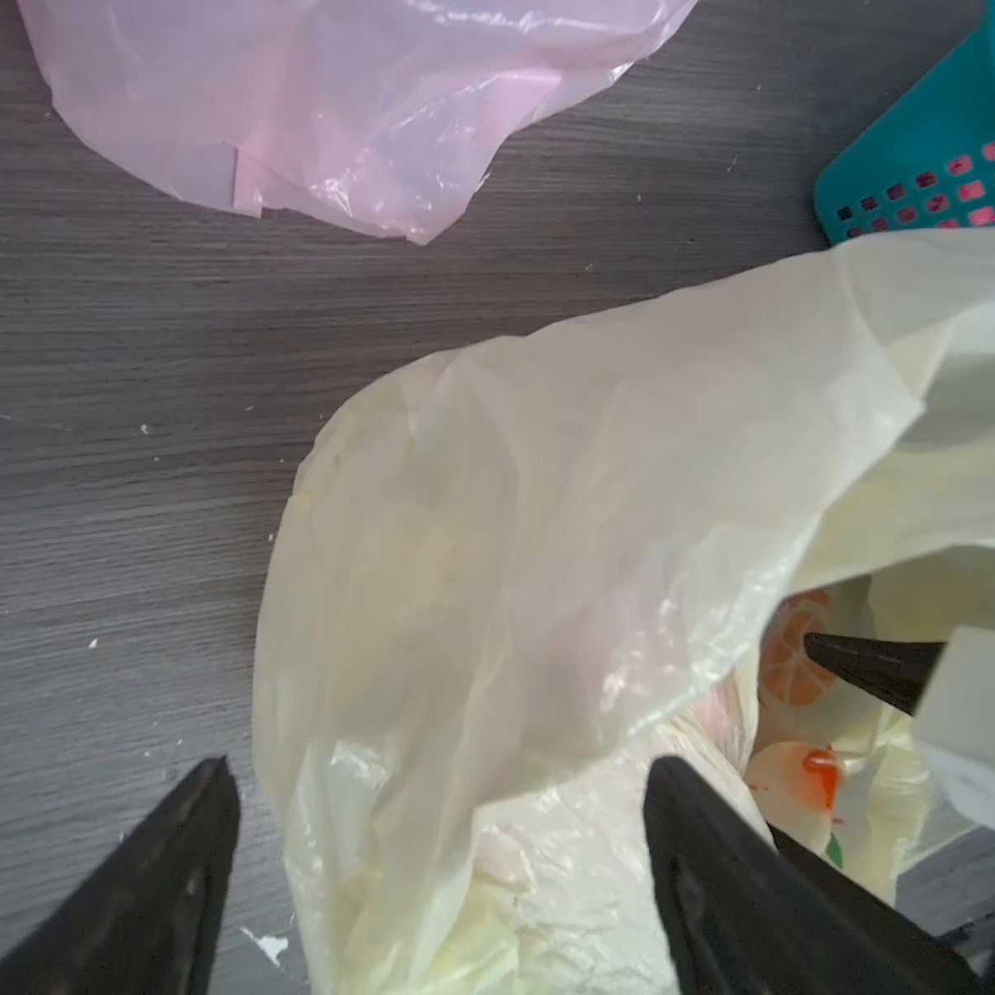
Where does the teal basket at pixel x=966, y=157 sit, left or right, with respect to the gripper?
right
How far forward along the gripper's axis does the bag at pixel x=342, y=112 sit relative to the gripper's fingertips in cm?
14.1cm
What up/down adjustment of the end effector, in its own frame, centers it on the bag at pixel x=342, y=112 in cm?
up by 10.6cm
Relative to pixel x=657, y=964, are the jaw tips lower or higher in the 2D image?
higher
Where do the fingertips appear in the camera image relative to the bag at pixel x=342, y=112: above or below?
below
